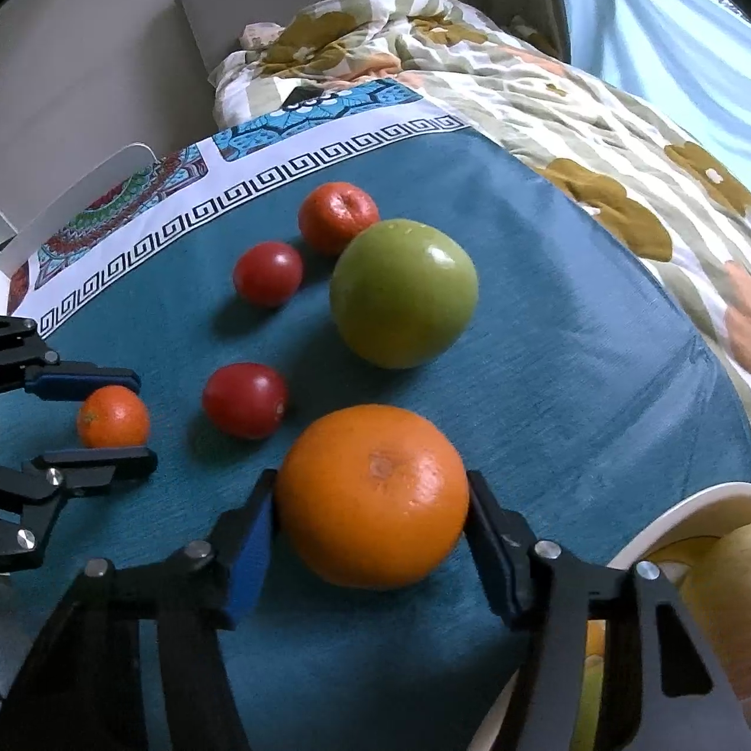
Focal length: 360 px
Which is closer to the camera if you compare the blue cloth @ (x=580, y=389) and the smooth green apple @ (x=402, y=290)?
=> The smooth green apple is in front.
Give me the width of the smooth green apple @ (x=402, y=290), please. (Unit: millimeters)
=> 50 millimeters wide.
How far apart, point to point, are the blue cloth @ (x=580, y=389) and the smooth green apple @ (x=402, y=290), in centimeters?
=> Estimated: 9.0 centimeters.
